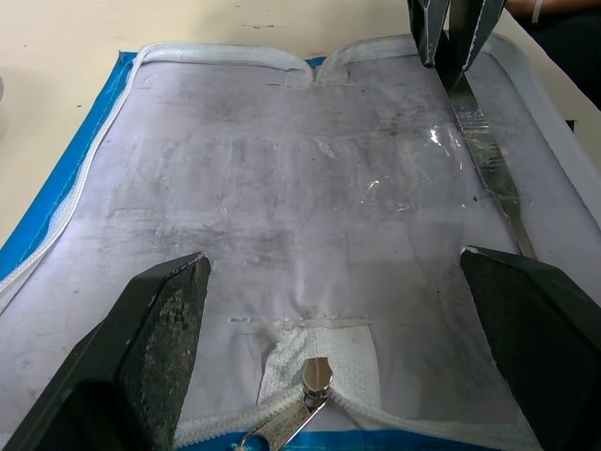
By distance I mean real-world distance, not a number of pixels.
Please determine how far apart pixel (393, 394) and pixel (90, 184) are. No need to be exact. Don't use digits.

twelve centimetres

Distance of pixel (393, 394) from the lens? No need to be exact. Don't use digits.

nine centimetres

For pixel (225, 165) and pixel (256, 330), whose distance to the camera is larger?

pixel (225, 165)

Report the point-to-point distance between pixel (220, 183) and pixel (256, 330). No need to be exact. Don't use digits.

six centimetres

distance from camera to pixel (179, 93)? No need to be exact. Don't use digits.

sixteen centimetres

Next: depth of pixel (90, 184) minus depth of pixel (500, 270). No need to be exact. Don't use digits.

five centimetres

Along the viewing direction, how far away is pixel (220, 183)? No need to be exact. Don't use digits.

thirteen centimetres

